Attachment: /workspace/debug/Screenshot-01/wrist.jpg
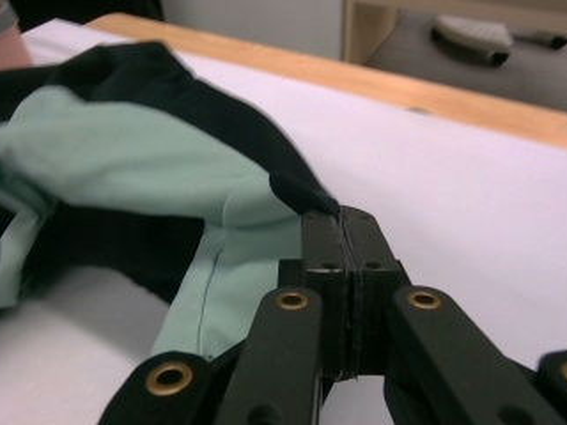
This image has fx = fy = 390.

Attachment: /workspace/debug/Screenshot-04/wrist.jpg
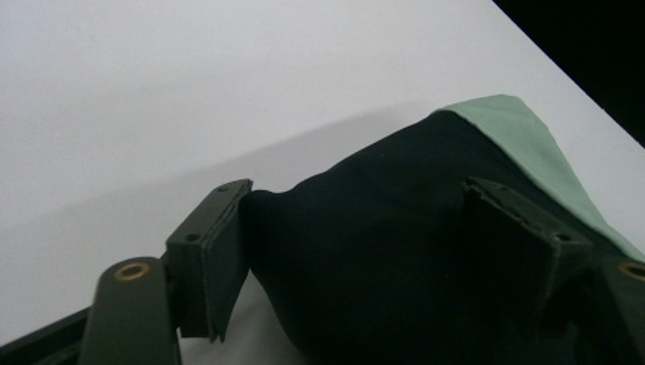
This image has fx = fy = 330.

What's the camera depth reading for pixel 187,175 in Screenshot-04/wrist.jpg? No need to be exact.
about 146 millimetres
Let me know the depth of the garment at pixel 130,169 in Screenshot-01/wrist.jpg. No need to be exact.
about 175 millimetres
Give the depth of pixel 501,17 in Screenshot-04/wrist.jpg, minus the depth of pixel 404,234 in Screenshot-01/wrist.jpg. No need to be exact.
129 millimetres
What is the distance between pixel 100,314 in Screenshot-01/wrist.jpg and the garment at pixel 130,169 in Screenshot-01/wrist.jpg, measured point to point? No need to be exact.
about 121 millimetres
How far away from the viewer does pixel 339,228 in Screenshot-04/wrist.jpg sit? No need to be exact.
about 104 millimetres
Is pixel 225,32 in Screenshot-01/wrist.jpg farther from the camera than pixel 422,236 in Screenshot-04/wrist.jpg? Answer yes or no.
yes
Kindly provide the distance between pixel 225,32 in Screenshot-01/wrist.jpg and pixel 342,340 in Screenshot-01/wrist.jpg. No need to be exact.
about 1844 millimetres
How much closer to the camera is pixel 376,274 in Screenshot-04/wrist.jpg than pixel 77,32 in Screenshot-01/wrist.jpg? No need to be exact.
459 millimetres
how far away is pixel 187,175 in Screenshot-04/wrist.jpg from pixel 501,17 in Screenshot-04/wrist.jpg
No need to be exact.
about 432 millimetres
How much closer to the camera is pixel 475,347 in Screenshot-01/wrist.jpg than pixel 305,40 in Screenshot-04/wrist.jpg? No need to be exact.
171 millimetres
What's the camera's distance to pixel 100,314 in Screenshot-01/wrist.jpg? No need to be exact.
about 249 millimetres
